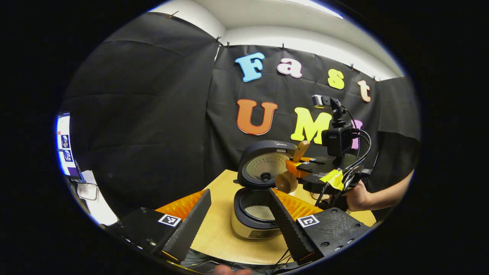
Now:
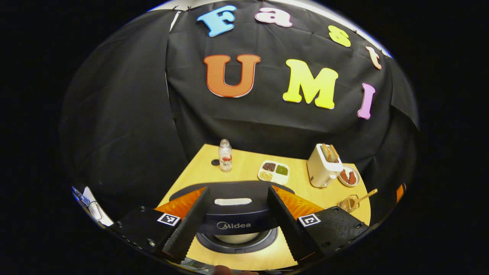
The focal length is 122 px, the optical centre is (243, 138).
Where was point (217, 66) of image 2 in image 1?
[246, 109]
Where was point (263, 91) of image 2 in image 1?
[277, 131]
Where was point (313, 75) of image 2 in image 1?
[313, 119]
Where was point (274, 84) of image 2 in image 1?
[285, 126]
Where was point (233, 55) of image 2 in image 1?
[259, 102]
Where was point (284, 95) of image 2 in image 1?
[292, 136]
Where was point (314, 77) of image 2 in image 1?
[313, 121]
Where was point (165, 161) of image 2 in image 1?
[184, 177]
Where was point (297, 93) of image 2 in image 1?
[301, 133]
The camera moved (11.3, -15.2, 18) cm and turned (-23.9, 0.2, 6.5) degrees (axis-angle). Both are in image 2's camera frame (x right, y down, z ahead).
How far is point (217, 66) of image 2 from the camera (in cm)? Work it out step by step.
Match in image 1: (246, 109)
Lens distortion: too large to triangulate
Depth ≈ 53.8 cm
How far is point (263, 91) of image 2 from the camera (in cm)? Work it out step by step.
Match in image 1: (277, 131)
Lens distortion: too large to triangulate
Depth ≈ 60.4 cm
